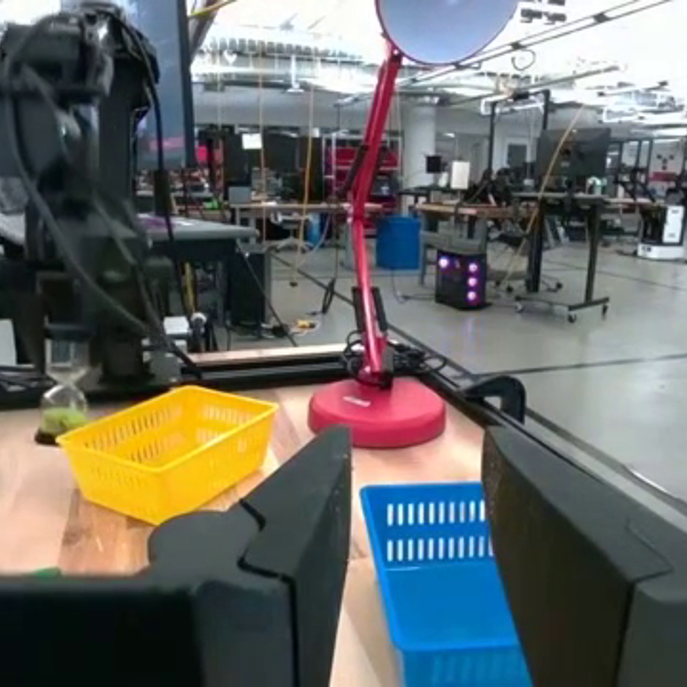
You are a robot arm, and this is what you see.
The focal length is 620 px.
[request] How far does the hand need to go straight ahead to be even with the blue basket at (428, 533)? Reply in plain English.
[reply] 10 in along the approach axis.
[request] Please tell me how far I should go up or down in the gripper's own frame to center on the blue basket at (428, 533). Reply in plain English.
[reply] 8 in down in the wrist view.
